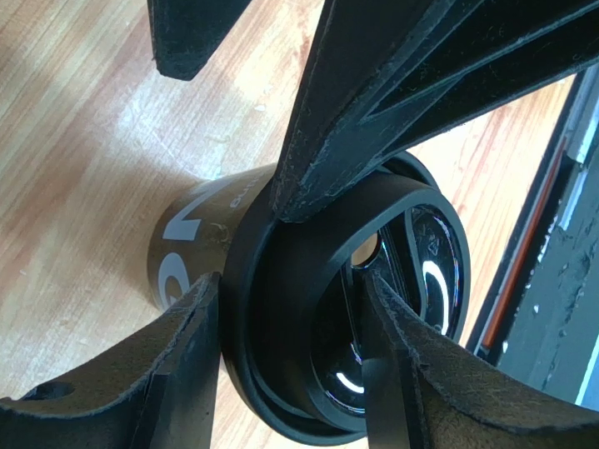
What's the depth of the takeout coffee at (185, 245) in this frame in cm?
17.3 centimetres
What's the depth of point (160, 448) in this frame in cm?
7.1 centimetres
What's the depth of point (20, 82) in this frame in cm?
18.6 centimetres
What's the depth of point (579, 106) in this frame in cm?
42.8 centimetres
